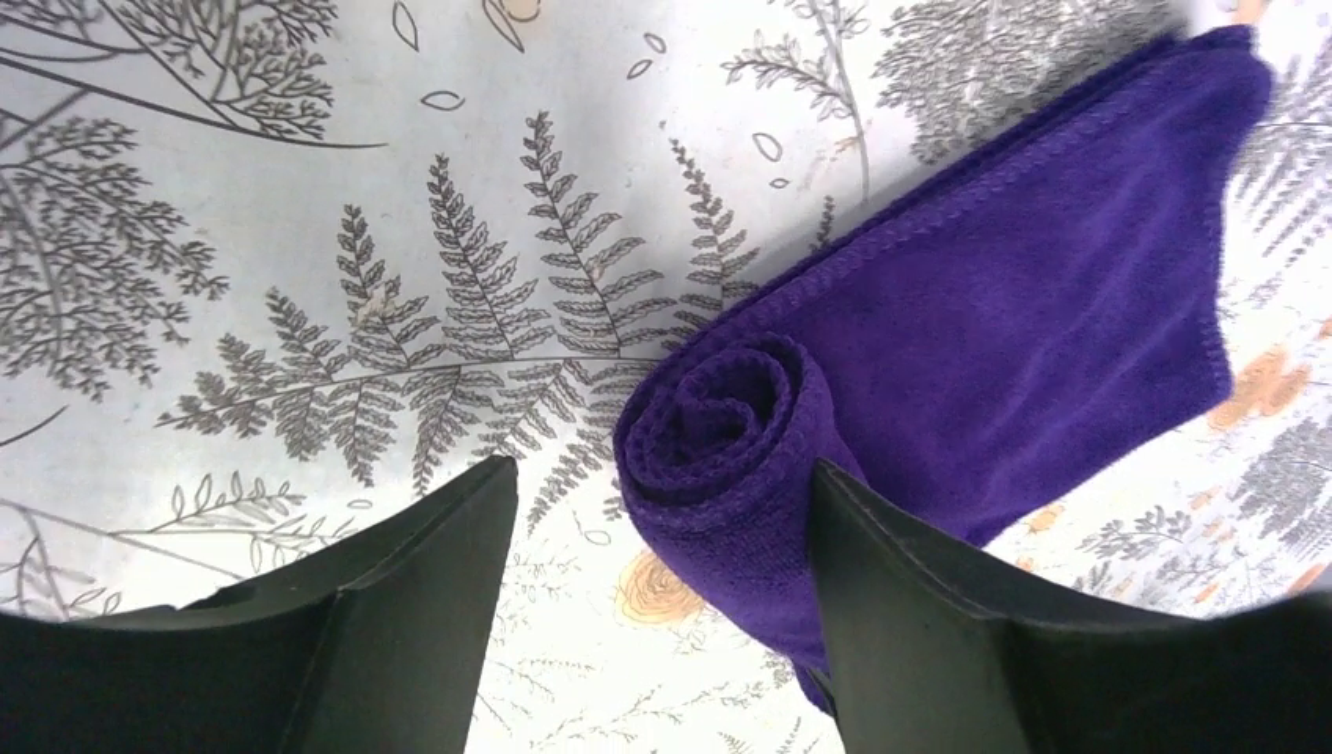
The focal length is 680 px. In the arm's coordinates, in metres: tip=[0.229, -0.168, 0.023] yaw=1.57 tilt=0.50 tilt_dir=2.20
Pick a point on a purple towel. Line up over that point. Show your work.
Purple towel: at (968, 354)
Where the gripper would land: (657, 472)
Error right in the picture ≈ 0.101 m
Error up in the picture ≈ -0.001 m
Picture right, in the arm's axes = (cos(yaw), sin(yaw)) = (cos(1.57), sin(1.57)) = (0.001, 1.000)
Picture up, in the arm's axes = (-sin(yaw), cos(yaw)) = (-1.000, 0.001)
Move = error right · picture right + error up · picture up = 0.101 · (0.001, 1.000) + (-0.001) · (-1.000, 0.001) = (0.001, 0.101) m
Target = tip + move = (0.229, -0.168) + (0.001, 0.101) = (0.230, -0.067) m
Distance to move = √(0.001² + 0.101²) = 0.101 m
Lined up before moving (within 0.02 m)? 0.101 ≥ 0.02, so no
